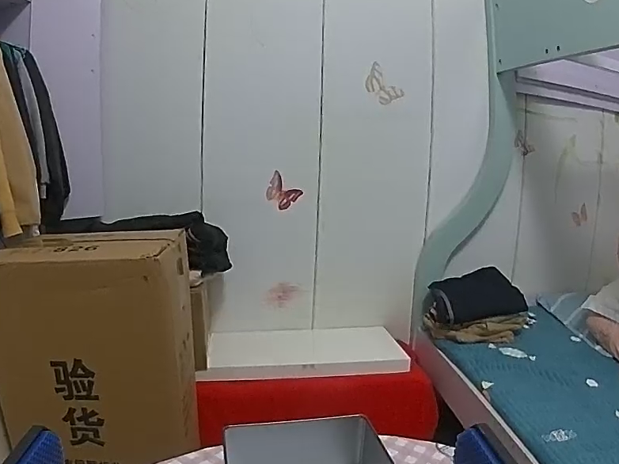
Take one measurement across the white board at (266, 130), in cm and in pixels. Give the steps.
True size ≈ 39.4 cm
Edges: (202, 129), (318, 132)
Size in the image = √((318 − 202)² + (132 − 129)²) = 116 px
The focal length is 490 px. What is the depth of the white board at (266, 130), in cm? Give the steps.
Depth = focal length × true size / size in the image = 490 × 39.4 / 116 = 166.4 cm
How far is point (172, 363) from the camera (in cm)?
104.8
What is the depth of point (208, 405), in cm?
145.9
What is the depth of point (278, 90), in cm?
156.8
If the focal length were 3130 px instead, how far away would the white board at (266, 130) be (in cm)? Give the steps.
Depth = focal length × true size / size in the image = 3130 × 39.4 / 116 = 1063.1 cm
